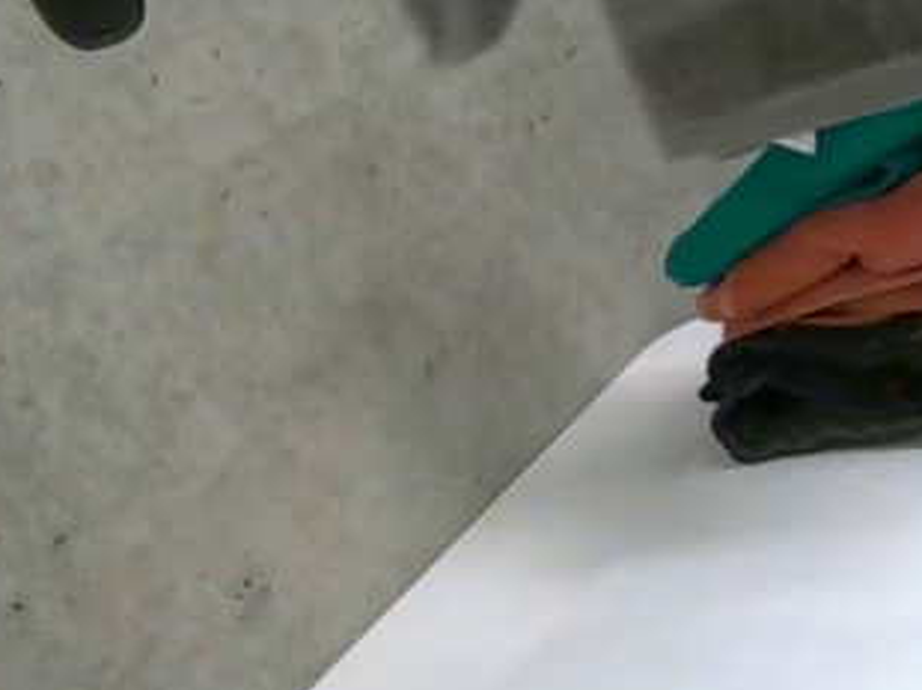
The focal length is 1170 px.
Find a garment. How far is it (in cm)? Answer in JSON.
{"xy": [789, 391], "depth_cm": 63.8}
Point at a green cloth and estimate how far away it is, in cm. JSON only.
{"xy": [864, 156], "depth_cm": 61.0}
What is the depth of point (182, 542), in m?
0.687
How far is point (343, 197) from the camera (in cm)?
81.6
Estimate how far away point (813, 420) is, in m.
0.641
